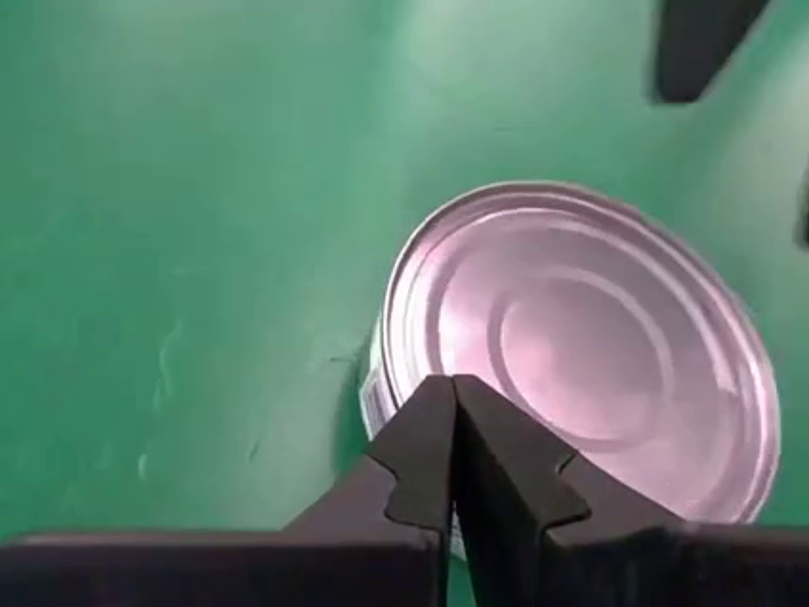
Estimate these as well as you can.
What up/down adjustment of the end effector, in its own frame, centers it on the silver-lidded tin at pixel x=554, y=300?
=> 1.4 centimetres up
Tell me the sideways offset of the silver-lidded tin at pixel x=554, y=300 relative to the end effector.
=> 2.0 centimetres to the right
How much further along its pointing direction must the tool tip go to reach the level of the silver-lidded tin at pixel x=554, y=300?
=> 1.8 centimetres
